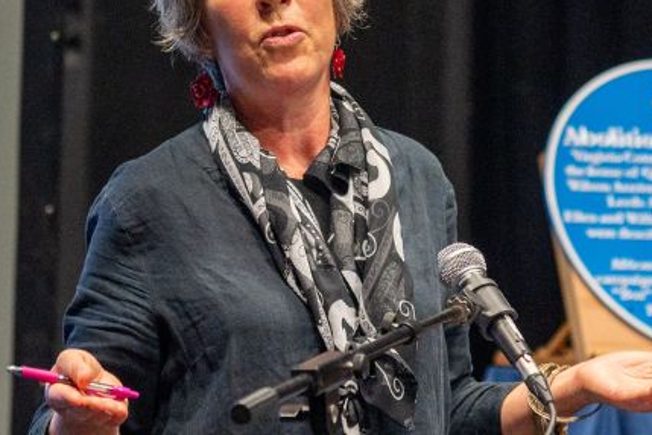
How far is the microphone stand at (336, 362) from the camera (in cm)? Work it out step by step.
Edge pixels: (232, 419), (466, 302)
Actual span across the line of sight ≈ 26.3 cm
Span in the image = √((466 − 232)² + (419 − 302)²) = 262 px
Focal length ≈ 3980 px
Depth = focal length × actual span ÷ span in the image = 3980 × 26.3 ÷ 262 = 399.5 cm
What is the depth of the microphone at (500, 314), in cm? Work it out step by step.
Edge pixels: (451, 244), (545, 405)
Actual span across the line of sight ≈ 19.1 cm
Span in the image = √((545 − 451)² + (405 − 244)²) = 186 px
Depth = focal length × actual span ÷ span in the image = 3980 × 19.1 ÷ 186 = 408.7 cm
